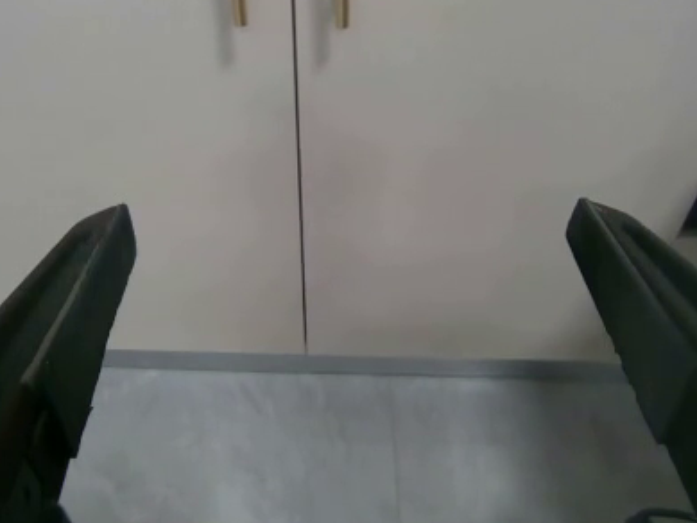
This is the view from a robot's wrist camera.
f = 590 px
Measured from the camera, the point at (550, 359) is 81.3 cm away.
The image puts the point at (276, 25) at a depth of 49.1 cm.
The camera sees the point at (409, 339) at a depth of 78.9 cm.
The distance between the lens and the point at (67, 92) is 52.4 cm.
